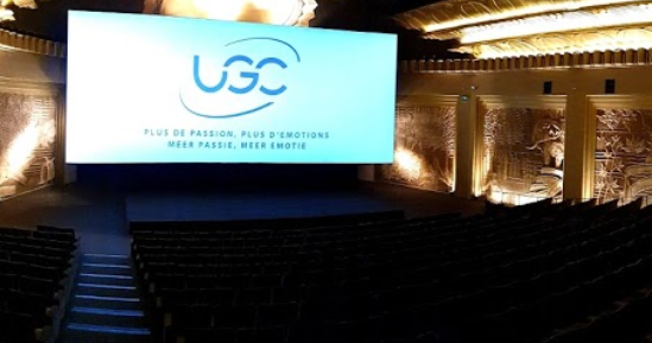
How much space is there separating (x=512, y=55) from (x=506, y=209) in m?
5.19

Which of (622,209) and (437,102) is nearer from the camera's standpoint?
(622,209)

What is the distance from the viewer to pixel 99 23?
10376 millimetres

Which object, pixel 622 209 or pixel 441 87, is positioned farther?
pixel 441 87

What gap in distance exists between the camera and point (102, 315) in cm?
480

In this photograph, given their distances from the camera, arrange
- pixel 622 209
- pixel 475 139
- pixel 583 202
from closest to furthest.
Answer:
pixel 622 209
pixel 583 202
pixel 475 139

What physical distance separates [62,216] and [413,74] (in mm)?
10832

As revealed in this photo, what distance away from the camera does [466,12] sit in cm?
1365

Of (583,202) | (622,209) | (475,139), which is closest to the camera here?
(622,209)

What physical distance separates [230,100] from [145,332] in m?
7.87

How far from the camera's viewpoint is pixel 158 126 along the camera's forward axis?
11073mm

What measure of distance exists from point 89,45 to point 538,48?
1117cm

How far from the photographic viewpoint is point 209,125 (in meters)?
11.5

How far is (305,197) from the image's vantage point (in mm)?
13483

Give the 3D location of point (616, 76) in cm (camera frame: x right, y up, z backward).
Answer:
(645, 220, -1279)

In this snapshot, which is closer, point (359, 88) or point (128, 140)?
point (128, 140)

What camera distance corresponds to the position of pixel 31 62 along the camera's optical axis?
1154 centimetres

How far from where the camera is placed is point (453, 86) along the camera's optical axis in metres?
15.5

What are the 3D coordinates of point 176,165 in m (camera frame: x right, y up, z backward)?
(-4.22, 0.18, -13.84)

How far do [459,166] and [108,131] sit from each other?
9679mm

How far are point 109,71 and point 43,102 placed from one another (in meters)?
2.83

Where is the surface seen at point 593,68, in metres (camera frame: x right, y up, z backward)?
(6.08, 2.45, -13.06)

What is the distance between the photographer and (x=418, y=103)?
16.4 meters
